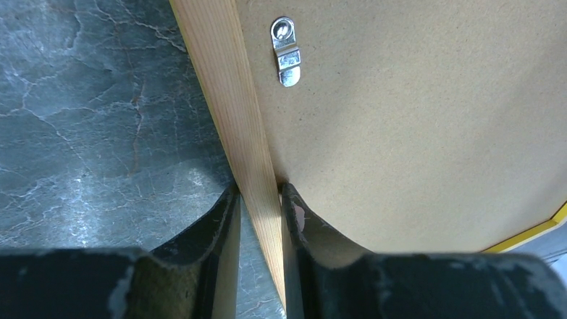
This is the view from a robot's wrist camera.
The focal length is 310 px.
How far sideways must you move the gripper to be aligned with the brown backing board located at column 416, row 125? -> I'd say 8 cm right.
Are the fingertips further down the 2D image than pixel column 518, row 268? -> No.
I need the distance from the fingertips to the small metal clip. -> About 7 cm from the small metal clip.
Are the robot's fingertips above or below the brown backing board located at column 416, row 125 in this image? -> The robot's fingertips appear below the brown backing board located at column 416, row 125 in the image.
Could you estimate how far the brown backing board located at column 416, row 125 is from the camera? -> 16 cm, roughly.
